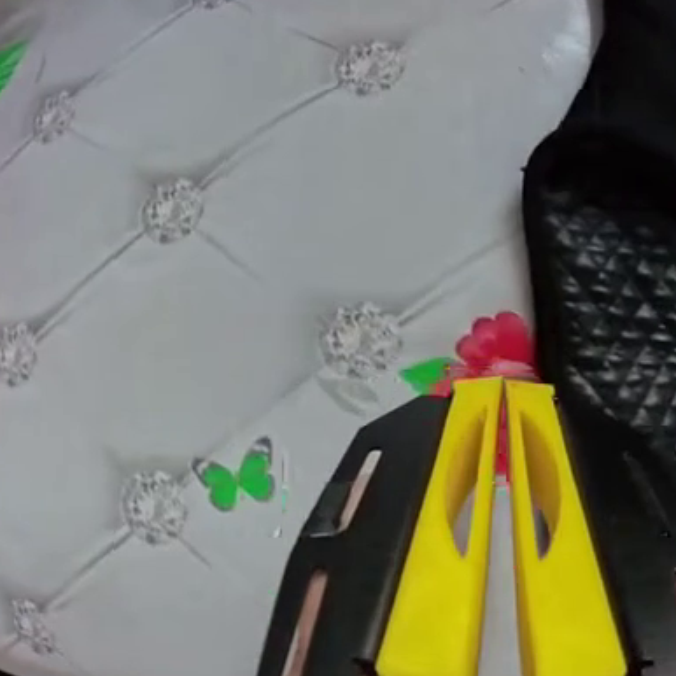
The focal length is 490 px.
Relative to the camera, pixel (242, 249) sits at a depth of twenty-four centimetres.
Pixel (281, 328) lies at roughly twenty-three centimetres from the camera.
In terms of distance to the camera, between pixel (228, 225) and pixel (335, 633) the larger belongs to pixel (228, 225).
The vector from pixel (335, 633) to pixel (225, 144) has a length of twenty-four centimetres.
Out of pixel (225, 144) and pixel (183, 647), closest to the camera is pixel (183, 647).
